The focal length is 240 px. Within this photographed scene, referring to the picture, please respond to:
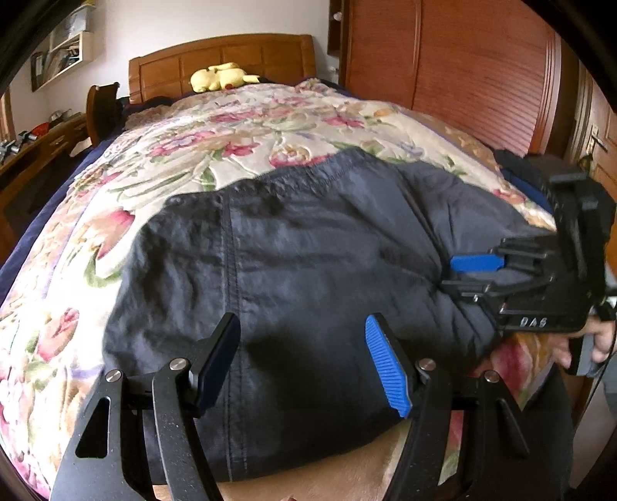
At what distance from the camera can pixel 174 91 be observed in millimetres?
1183

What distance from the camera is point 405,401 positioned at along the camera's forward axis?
62mm

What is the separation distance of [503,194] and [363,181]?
41.3 cm

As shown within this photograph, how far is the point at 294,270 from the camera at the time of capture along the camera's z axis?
0.174 meters

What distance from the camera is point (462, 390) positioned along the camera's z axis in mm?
61

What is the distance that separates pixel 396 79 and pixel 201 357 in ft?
4.617

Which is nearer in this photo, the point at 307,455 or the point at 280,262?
the point at 307,455

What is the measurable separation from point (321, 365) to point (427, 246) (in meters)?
0.159

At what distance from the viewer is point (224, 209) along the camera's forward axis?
234 mm

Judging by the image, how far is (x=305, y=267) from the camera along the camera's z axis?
17.7 centimetres

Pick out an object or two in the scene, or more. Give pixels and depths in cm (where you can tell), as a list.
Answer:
- yellow plush toy (219, 77): 114.4 cm
- floral quilt (239, 130): 61.5 cm
- large dark navy garment (292, 269): 17.4 cm
- wooden wardrobe (455, 65)
- wooden headboard (223, 58)

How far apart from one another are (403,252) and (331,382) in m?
0.133

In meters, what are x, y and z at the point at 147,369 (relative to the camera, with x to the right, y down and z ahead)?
(-0.092, 0.064, 0.107)

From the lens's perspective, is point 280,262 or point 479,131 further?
point 479,131

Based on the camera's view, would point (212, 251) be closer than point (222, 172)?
Yes

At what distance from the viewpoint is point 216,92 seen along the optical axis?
1.151m

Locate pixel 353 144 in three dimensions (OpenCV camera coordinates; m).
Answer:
(0.121, -0.282, 0.522)

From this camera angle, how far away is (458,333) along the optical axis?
0.144m
